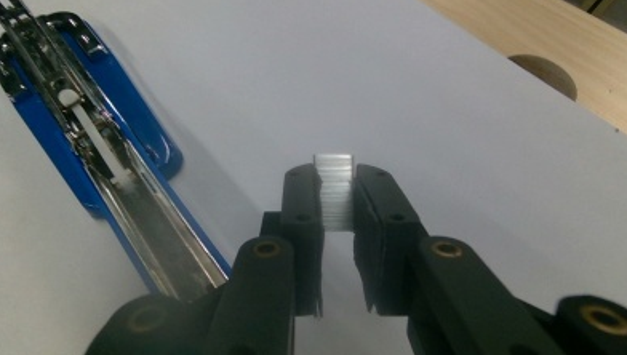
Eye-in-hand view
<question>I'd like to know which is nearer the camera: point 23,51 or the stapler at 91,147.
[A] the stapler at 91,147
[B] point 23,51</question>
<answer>[A] the stapler at 91,147</answer>
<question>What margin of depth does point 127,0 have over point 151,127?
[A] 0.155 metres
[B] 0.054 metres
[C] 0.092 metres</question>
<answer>[B] 0.054 metres</answer>
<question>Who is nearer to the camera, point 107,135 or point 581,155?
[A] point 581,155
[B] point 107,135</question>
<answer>[B] point 107,135</answer>
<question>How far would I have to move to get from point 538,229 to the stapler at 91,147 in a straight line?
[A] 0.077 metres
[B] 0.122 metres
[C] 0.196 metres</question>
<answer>[C] 0.196 metres</answer>
